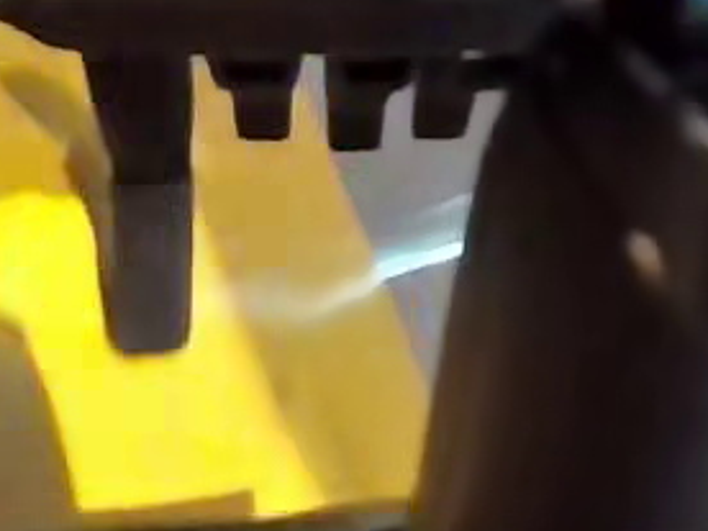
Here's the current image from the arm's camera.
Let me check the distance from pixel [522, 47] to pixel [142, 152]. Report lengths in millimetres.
65 mm

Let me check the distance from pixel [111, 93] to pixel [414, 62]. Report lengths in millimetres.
41 mm

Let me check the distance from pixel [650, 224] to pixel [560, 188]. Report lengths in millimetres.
8 mm

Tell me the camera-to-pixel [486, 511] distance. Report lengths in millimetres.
65 mm

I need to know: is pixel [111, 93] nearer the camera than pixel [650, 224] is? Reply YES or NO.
NO

